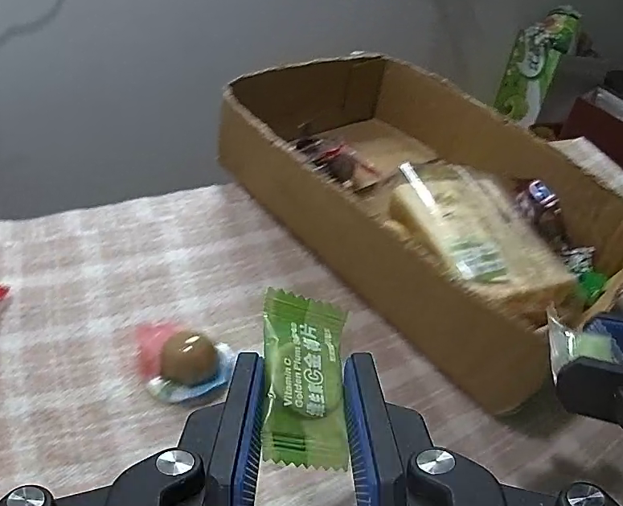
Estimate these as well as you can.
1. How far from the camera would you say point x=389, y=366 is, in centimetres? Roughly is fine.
Roughly 24 cm.
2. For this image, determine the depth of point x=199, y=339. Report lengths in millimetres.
Roughly 212 mm.
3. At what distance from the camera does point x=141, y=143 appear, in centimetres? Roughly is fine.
Roughly 68 cm.
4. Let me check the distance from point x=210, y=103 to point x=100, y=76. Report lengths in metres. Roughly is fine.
Roughly 0.17 m.
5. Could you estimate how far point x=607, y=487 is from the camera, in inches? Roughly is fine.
Roughly 8 in.
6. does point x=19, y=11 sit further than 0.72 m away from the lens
Nope.
